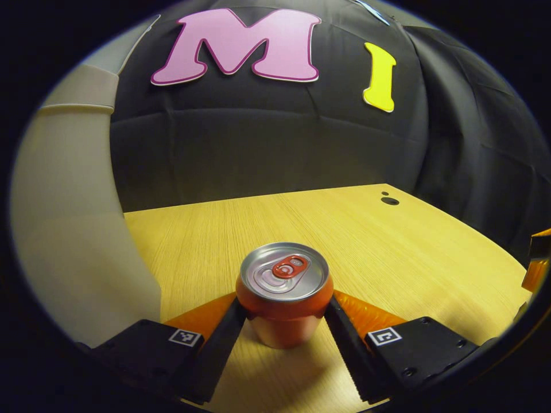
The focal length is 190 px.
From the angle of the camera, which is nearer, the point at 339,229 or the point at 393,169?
the point at 339,229

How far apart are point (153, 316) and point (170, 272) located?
102 millimetres

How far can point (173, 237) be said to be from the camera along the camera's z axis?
320mm

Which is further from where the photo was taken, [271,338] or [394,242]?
[394,242]

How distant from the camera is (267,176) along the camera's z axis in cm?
45.9

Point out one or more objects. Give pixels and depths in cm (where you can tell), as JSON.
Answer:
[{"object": "pop can", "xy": [284, 295], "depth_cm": 9.2}, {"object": "wooden desktop", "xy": [405, 252], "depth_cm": 26.1}, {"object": "grey garbage bin", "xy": [72, 229]}]

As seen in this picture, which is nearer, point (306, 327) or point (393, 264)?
point (306, 327)

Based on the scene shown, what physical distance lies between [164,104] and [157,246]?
32.6cm

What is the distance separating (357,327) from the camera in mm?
77

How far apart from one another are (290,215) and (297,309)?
1.022ft

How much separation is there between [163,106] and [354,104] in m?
0.455

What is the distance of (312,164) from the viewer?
469 millimetres

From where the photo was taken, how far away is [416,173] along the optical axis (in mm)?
584

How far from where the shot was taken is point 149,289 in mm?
162

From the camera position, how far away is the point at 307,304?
0.091 meters

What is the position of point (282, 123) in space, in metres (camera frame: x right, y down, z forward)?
(0.014, -0.214, 0.376)

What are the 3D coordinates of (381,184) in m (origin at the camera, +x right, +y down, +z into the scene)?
(0.380, -0.094, 0.578)

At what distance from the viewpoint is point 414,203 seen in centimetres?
44.3
